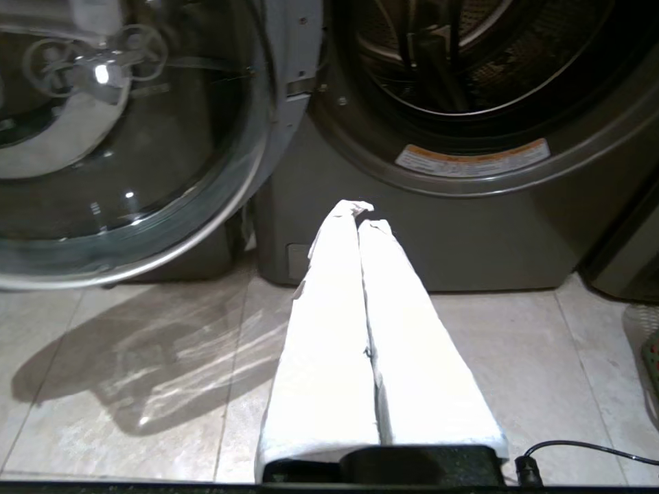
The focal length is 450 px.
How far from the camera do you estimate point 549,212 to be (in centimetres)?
77.8

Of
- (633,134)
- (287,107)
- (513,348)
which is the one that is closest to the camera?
(287,107)

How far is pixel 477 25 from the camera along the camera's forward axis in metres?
1.061

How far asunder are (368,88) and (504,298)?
56.3 cm

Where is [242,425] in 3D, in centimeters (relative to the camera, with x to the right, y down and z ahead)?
(-14.7, 29.8, 74.0)

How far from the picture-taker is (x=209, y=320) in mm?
868

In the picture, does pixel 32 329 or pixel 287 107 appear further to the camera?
pixel 32 329

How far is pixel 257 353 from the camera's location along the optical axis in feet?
2.721

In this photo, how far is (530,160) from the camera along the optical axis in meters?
0.722

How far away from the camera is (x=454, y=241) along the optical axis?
819mm

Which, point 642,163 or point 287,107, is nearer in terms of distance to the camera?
point 287,107

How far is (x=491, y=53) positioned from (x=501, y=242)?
488 millimetres

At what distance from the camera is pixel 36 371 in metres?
0.769

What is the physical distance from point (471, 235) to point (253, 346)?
44.9 centimetres

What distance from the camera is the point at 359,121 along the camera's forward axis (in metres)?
0.663

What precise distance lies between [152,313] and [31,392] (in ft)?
0.772

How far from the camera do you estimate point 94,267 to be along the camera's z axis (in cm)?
41.7

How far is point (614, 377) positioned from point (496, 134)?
20.75 inches

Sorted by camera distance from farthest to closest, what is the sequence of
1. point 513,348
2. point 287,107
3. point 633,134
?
point 513,348
point 633,134
point 287,107

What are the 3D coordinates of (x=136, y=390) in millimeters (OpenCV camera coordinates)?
(-337, 250, 765)

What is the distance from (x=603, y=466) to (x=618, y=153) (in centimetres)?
50.9

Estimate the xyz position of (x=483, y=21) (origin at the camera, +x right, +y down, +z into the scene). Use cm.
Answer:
(35.8, -52.6, 105.4)

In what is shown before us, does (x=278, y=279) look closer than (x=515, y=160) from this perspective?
No
